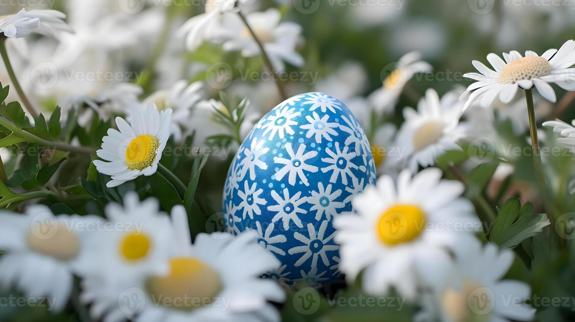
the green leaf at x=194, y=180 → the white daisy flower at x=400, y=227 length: 7.4 cm
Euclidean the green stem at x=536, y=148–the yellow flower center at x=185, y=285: 11.7 cm
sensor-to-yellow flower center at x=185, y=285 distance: 14.4 cm
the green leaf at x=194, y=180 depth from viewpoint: 18.8 cm
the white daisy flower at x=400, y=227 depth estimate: 14.3 cm
